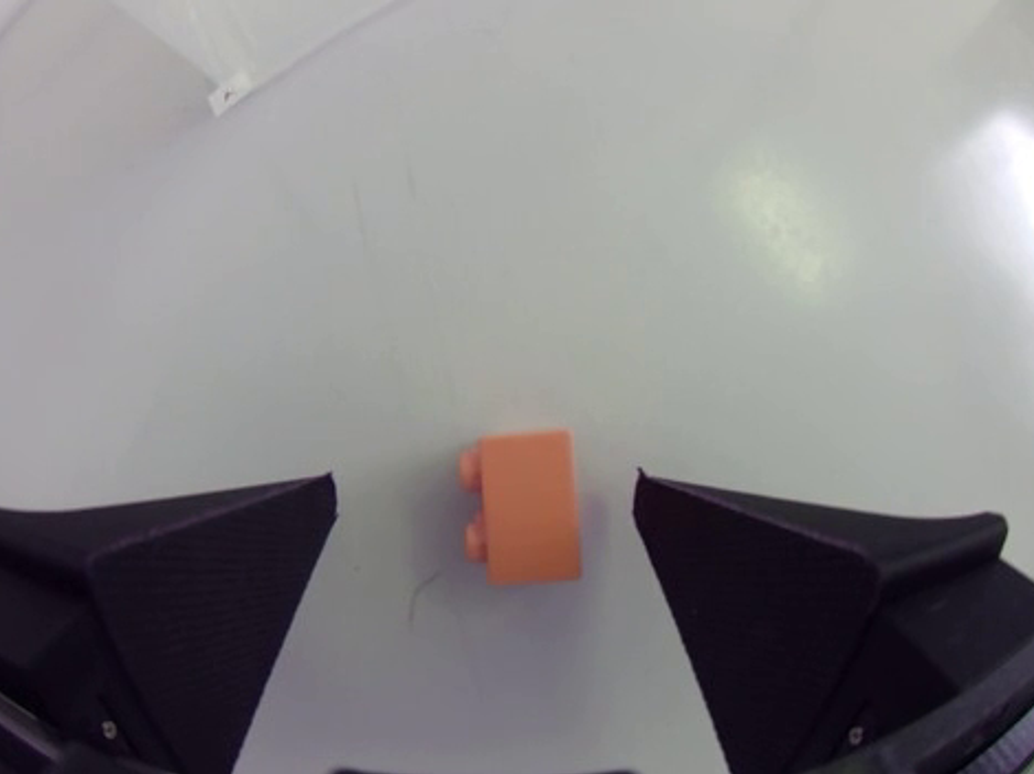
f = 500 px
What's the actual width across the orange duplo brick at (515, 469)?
19 mm

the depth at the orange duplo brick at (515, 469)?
98 mm

